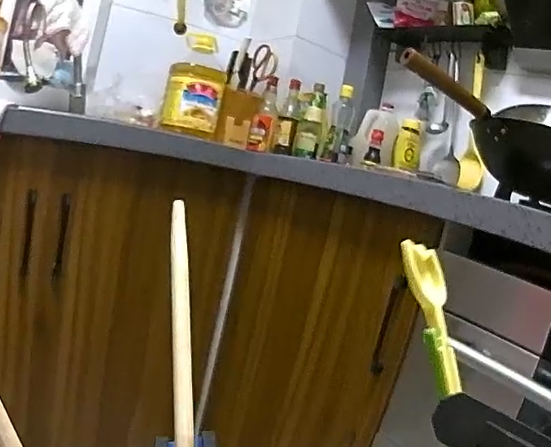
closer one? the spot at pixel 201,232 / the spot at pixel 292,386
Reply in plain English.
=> The spot at pixel 292,386 sits closer.
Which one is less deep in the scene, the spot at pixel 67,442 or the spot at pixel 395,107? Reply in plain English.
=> That's the spot at pixel 67,442.
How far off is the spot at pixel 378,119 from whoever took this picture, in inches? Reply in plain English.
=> 55.4 inches from the camera.
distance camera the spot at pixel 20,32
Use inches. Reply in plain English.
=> 40.1 inches.
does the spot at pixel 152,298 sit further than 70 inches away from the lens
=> no
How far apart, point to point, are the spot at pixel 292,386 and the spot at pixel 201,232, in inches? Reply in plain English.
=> I get 14.2 inches.
